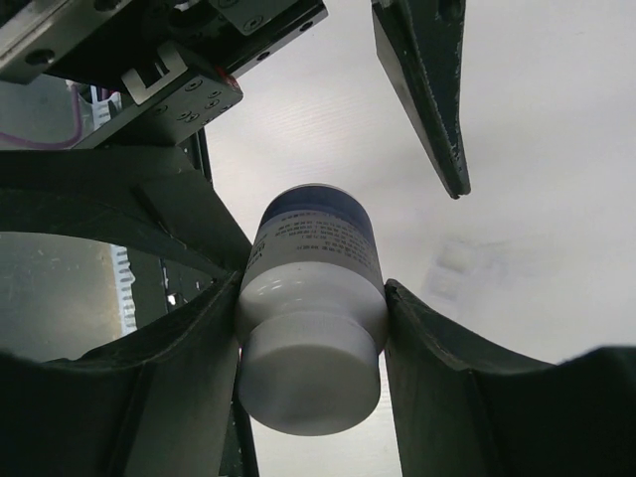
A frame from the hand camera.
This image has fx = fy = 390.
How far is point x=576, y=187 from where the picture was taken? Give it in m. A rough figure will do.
It's roughly 0.37 m from the lens.

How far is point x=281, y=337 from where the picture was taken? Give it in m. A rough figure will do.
It's roughly 0.10 m from the lens.

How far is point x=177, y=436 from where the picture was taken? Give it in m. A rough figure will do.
It's roughly 0.08 m from the lens.

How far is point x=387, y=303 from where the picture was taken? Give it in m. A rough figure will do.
It's roughly 0.13 m from the lens.

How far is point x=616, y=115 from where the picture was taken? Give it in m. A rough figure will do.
It's roughly 0.36 m from the lens.

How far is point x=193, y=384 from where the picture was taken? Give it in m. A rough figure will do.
It's roughly 0.09 m from the lens.

